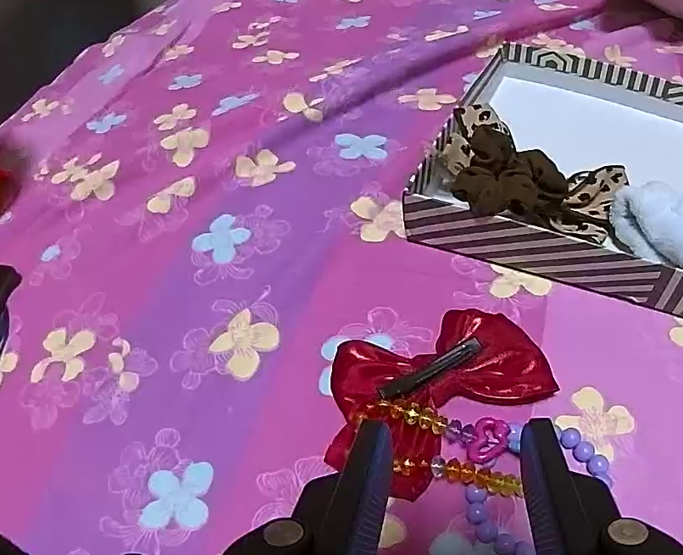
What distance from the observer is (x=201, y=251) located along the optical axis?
0.33m

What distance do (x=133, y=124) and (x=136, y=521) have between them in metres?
0.37

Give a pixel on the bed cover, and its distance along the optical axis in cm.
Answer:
(188,173), 37.2 cm

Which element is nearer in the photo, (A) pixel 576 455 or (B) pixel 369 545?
(B) pixel 369 545

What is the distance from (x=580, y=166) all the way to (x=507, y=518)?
25.3 centimetres

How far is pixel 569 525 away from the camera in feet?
0.24

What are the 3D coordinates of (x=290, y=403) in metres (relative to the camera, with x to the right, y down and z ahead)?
(-0.026, 0.061, 0.251)

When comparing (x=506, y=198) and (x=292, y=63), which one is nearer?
(x=506, y=198)

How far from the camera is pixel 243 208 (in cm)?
34.9

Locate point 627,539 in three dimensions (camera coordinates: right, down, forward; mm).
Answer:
(42, 41, 64)

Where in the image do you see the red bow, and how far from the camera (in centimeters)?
[451,368], 23.3 centimeters

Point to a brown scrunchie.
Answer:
[510, 177]

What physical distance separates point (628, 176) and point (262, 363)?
0.28m

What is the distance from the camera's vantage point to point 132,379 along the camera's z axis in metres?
0.27

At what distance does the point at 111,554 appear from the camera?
20.8 centimetres

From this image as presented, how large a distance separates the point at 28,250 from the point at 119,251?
9.4 cm

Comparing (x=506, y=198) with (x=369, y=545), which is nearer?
(x=369, y=545)

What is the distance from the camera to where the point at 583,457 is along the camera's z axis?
0.20 meters

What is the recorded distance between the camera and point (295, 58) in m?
0.50

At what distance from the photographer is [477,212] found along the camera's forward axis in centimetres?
26.3

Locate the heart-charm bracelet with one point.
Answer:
[489,448]
